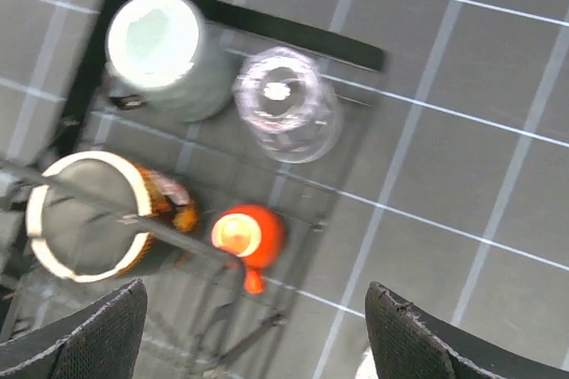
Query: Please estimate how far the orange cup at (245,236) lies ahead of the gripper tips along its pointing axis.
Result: Approximately 5.8 inches.
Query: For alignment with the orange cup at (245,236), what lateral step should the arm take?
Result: 0.5 inches to the left, roughly.
